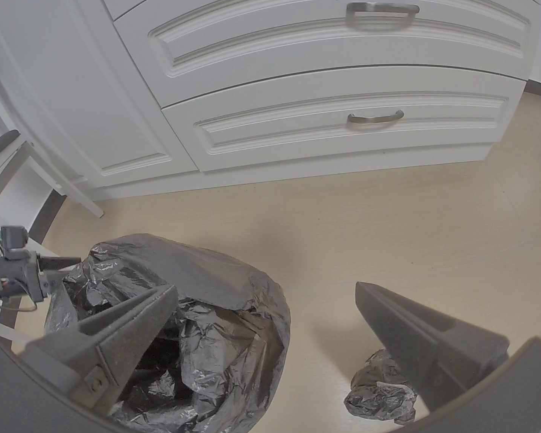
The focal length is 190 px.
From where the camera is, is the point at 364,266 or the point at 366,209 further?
the point at 366,209

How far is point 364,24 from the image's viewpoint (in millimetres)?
176

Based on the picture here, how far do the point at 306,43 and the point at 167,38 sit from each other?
0.212 m

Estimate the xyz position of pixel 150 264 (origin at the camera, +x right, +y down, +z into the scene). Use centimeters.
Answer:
(-10.4, 4.4, 15.2)

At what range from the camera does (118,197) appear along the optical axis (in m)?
0.602

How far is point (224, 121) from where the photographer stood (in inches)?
13.27

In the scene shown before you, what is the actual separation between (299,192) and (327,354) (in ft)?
1.105

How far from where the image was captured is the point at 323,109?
30.8 cm

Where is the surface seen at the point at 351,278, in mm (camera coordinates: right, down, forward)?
(148, 116, 341)

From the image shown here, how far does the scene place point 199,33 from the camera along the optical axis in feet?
0.642

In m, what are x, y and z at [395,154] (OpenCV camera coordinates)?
(0.293, -0.136, 0.394)

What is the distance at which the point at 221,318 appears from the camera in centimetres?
12.8

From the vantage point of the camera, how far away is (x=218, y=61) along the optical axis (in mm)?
236

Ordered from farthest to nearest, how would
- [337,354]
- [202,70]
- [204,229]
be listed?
1. [204,229]
2. [337,354]
3. [202,70]

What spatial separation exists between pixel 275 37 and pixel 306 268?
392 millimetres

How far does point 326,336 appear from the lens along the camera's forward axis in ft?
0.990

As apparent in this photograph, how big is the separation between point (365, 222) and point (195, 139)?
39.8 centimetres

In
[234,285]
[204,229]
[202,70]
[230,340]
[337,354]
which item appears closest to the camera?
[230,340]

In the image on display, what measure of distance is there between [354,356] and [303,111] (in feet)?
1.398

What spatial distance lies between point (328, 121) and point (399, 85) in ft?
0.472

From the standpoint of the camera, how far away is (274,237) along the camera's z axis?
16.47 inches

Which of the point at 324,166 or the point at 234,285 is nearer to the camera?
the point at 234,285

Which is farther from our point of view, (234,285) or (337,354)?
(337,354)
